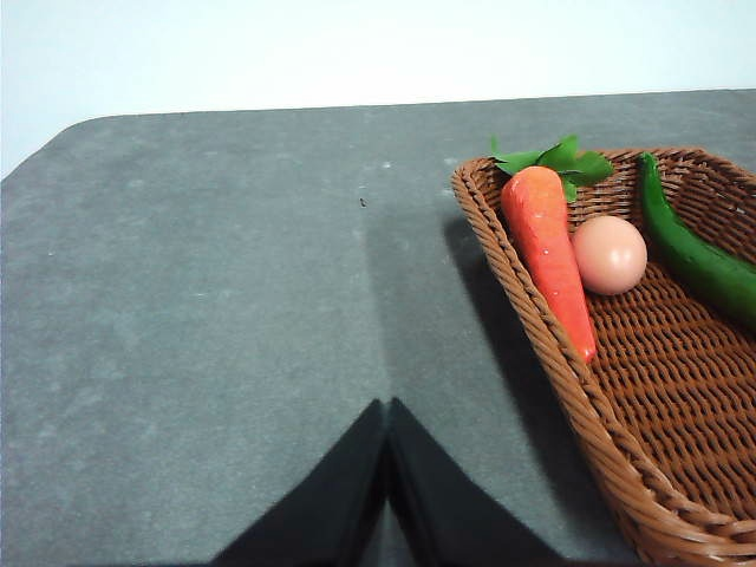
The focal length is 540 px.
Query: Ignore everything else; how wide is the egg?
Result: 4.2 cm
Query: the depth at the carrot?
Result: 31.3 cm
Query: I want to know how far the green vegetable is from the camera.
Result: 33.2 cm
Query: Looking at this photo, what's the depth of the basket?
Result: 21.6 cm
